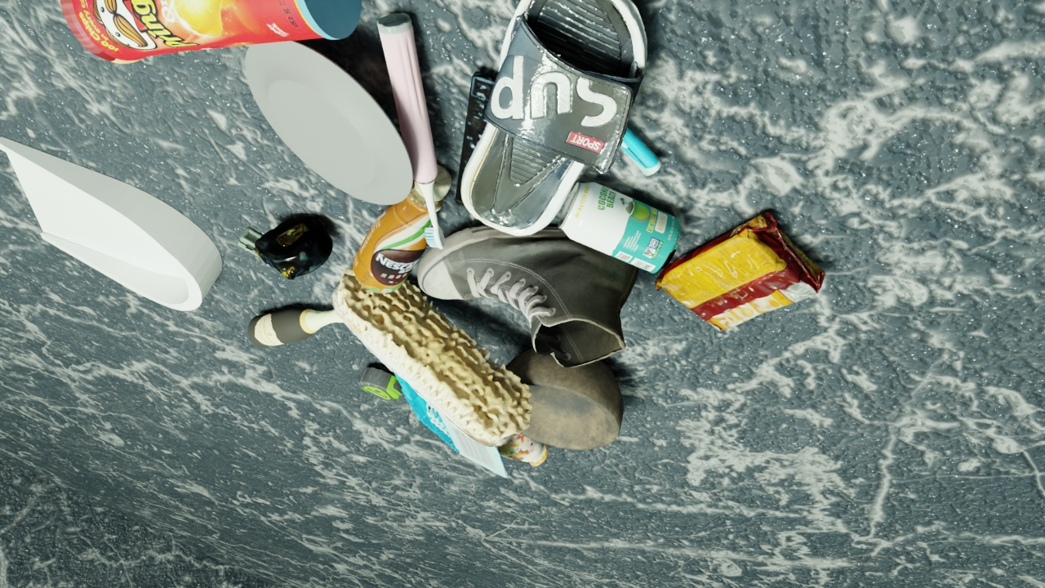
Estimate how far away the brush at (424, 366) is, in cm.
84.7
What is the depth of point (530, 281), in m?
0.686
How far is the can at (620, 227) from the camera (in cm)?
67.2
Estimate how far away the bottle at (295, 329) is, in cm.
98.0
